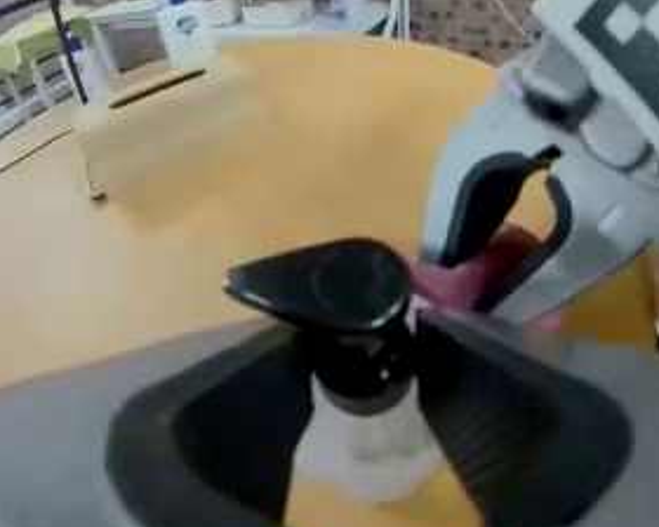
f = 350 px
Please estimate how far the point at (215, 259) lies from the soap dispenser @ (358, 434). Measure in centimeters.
18.3 centimetres

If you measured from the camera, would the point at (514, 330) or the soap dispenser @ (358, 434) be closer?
The point at (514, 330)

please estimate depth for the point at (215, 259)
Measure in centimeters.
31.5 centimetres

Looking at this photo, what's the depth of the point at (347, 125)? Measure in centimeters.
42.0 centimetres

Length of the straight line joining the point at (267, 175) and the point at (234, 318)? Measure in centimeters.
17.0 centimetres

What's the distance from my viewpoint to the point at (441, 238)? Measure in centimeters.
17.2 centimetres

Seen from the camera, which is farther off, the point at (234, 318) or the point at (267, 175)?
The point at (267, 175)

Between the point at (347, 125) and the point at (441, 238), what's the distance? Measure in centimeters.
29.7 centimetres

